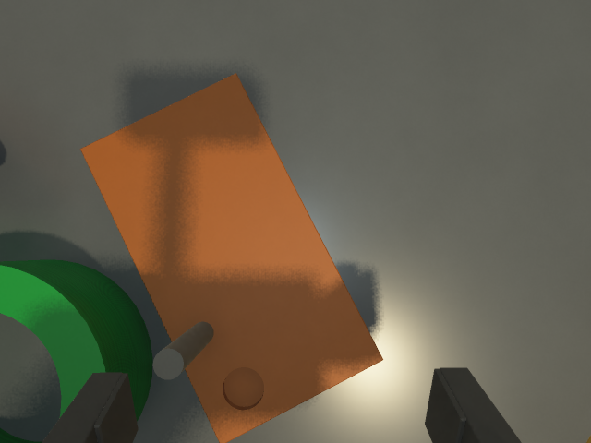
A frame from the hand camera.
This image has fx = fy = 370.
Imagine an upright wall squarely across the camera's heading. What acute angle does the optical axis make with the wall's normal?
Approximately 86°.
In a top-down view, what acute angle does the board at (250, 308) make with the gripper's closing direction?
Approximately 63°.
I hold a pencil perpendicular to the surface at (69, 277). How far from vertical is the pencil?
Approximately 90°.
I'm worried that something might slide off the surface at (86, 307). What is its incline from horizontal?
Approximately 90°.
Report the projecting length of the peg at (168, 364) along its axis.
Approximately 51 millimetres.
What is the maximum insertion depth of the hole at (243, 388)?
Approximately 4 millimetres.
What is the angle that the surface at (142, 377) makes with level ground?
Approximately 90°.
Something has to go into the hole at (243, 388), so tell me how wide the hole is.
Approximately 20 millimetres.
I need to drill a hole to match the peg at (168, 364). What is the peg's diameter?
Approximately 11 millimetres.
